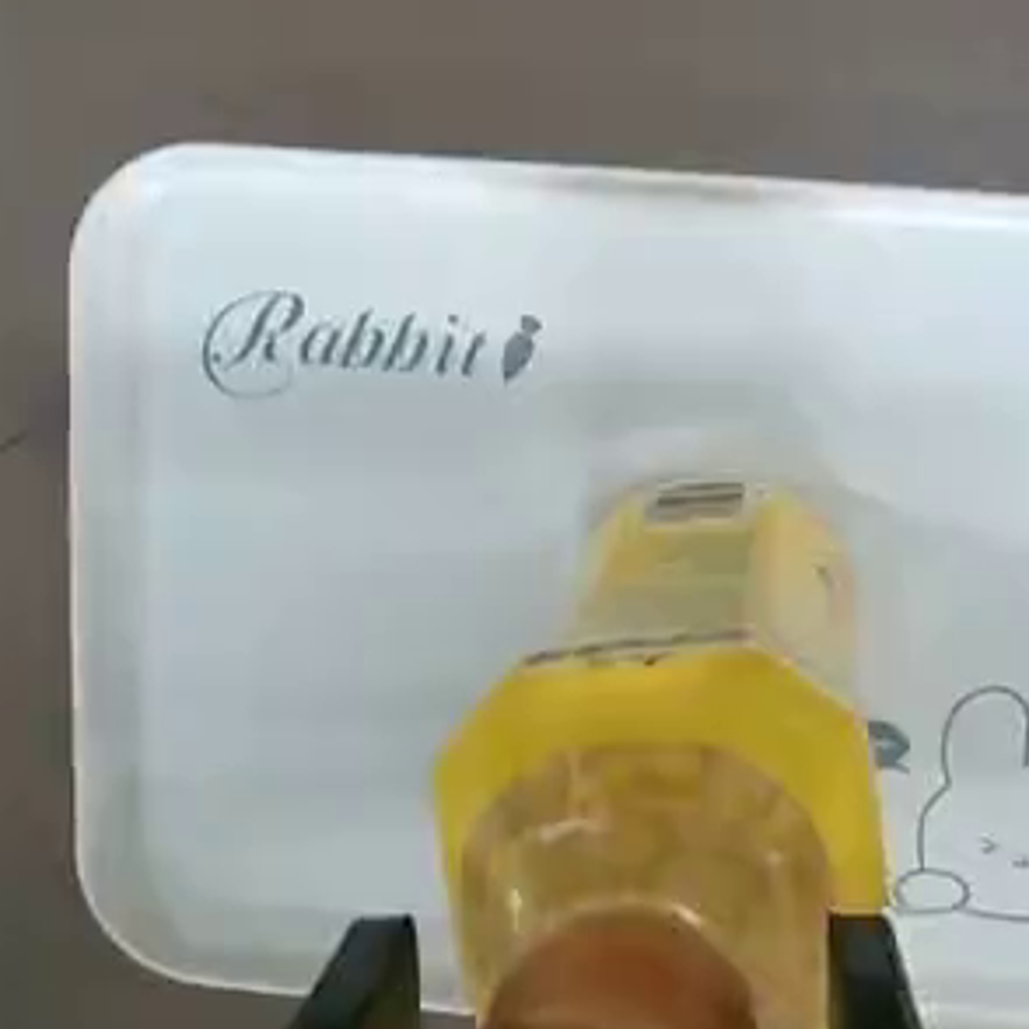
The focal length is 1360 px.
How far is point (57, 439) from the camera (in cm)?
35.1
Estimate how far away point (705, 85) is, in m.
0.323
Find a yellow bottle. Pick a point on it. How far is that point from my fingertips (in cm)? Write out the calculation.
Where the fingertips would meet: at (630, 967), depth: about 15.6 cm
Yellow bottle: at (656, 803), depth: about 16.4 cm
Forward = object depth - fingertip depth = 16.4 - 15.6 = 0.8 cm
Right of the fingertips: about 0.3 cm
Down from the fingertips: about -1.7 cm
Total distance = sqrt(forward^2 + right^2 + down^2) = sqrt(0.8^2 + 0.3^2 + (-1.7)^2) = 1.9 cm
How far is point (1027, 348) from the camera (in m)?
0.325
